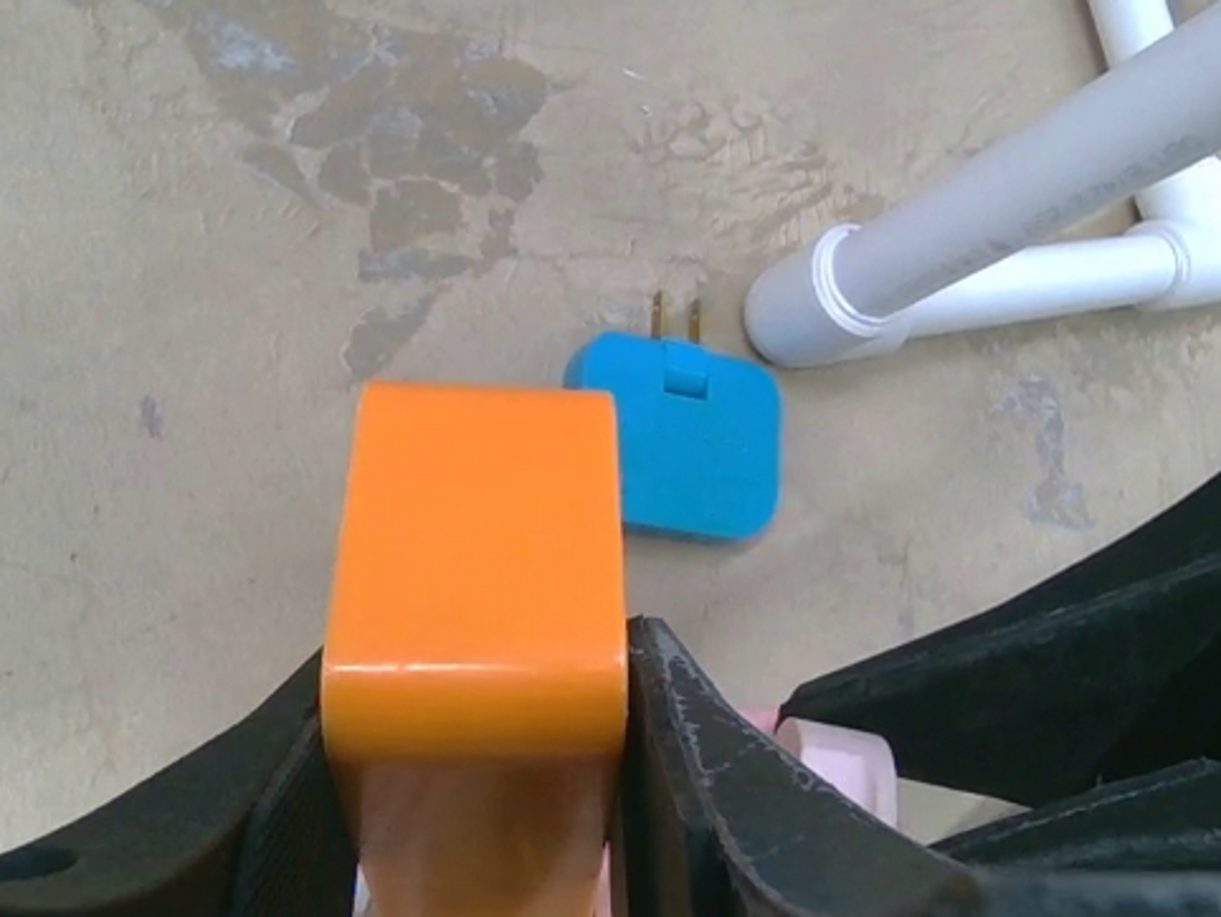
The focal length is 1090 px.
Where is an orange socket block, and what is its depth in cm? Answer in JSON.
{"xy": [472, 687], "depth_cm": 10.8}
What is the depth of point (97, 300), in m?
0.273
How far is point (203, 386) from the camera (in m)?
0.279
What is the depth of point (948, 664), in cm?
18.2
